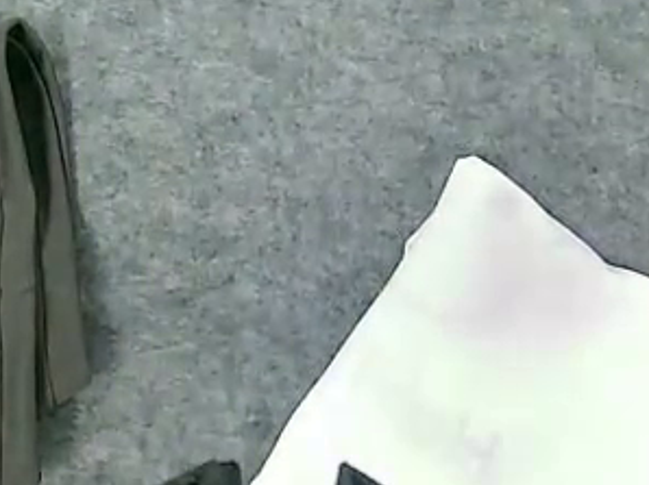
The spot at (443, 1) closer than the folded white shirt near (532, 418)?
no
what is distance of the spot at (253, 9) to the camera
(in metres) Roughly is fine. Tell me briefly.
I'd say 0.37 meters.
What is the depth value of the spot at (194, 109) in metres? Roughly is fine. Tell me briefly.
It's roughly 0.36 meters from the lens.
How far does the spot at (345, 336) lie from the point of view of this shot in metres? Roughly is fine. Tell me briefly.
0.34 meters, roughly.
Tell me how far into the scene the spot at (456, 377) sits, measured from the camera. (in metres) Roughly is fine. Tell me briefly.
0.33 meters from the camera.
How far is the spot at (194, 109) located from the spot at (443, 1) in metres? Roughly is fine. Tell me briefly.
roughly 0.11 meters
